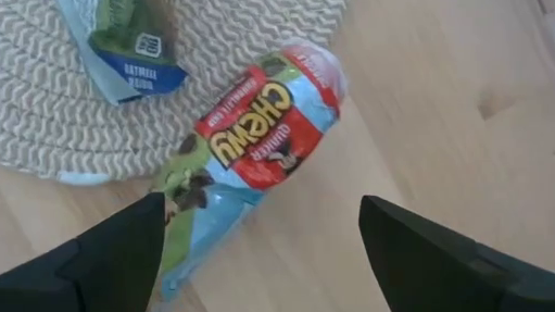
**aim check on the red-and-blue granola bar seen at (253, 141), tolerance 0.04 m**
Yes

